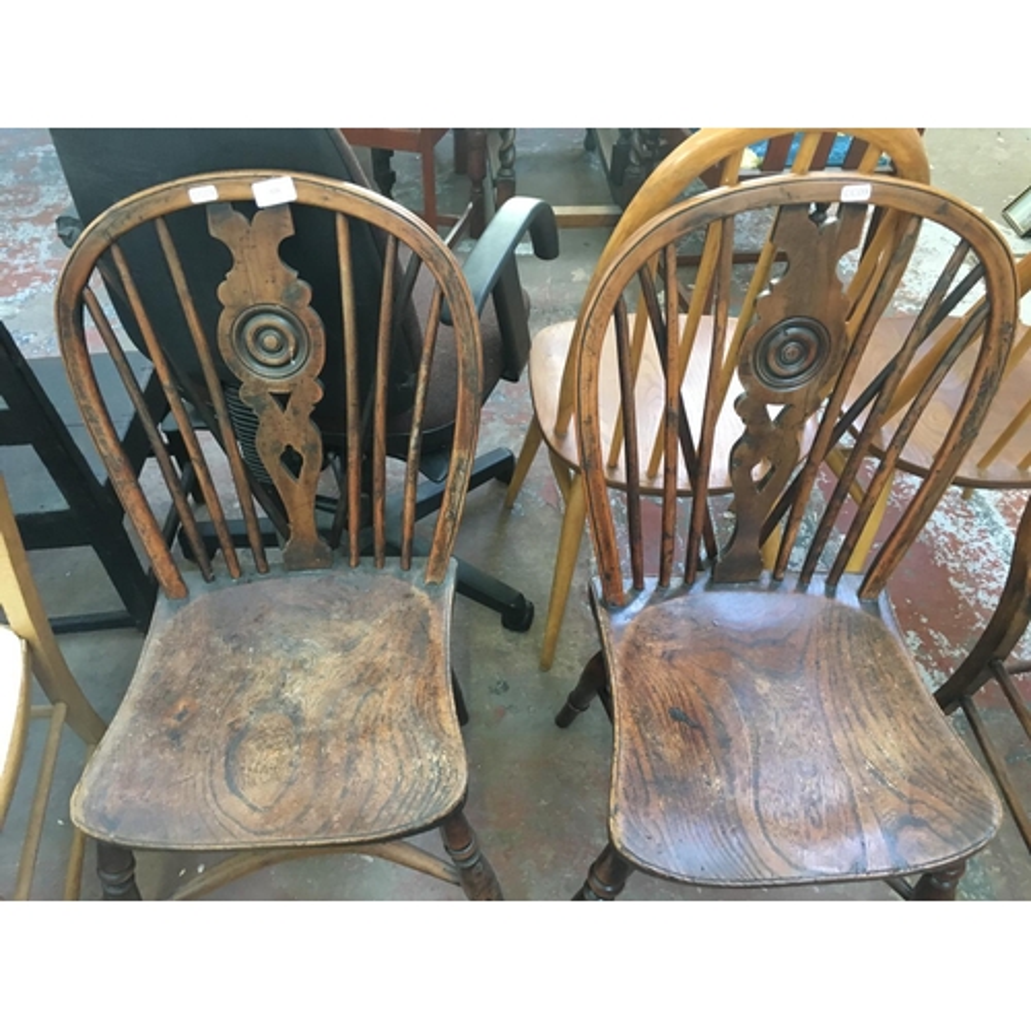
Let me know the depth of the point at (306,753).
The camera is 120.3 centimetres from the point at (306,753).
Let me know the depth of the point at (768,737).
The camera is 122.2 centimetres from the point at (768,737).
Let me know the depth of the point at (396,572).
The camera is 139.0 centimetres from the point at (396,572).
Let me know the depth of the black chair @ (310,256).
The camera is 125.1 centimetres from the black chair @ (310,256).
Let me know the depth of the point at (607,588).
The camera is 133.1 centimetres from the point at (607,588).
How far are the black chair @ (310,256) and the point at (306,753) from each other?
Straight line: 56.6 centimetres.
